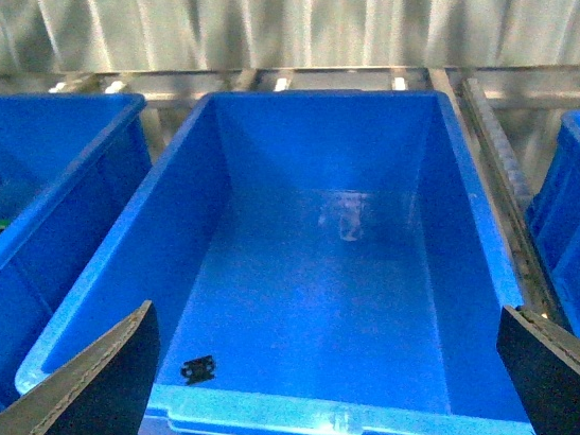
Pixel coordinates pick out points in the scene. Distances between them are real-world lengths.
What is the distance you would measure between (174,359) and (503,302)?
0.35 meters

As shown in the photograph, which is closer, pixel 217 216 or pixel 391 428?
pixel 391 428

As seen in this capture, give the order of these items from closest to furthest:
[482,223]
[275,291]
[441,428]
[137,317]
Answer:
[137,317]
[441,428]
[482,223]
[275,291]

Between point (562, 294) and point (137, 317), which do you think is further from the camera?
point (562, 294)

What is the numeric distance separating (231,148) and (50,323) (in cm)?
43.2

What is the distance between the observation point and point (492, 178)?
0.71 metres

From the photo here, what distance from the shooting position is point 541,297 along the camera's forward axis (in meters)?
0.52

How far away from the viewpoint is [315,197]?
0.72m

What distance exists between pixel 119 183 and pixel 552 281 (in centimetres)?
58.9

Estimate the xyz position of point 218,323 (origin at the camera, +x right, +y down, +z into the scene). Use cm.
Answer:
(-8.7, 13.0, 51.7)

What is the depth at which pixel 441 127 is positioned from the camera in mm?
578

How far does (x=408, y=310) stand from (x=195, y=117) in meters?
0.39

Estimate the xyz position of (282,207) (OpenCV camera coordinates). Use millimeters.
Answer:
(-12, -16, 707)

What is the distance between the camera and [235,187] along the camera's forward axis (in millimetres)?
739

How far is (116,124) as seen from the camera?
1.878 ft

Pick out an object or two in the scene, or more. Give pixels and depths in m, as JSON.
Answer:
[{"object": "box", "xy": [324, 421], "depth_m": 0.242}]

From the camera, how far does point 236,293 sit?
55.6 centimetres

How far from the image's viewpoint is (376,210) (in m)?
0.69
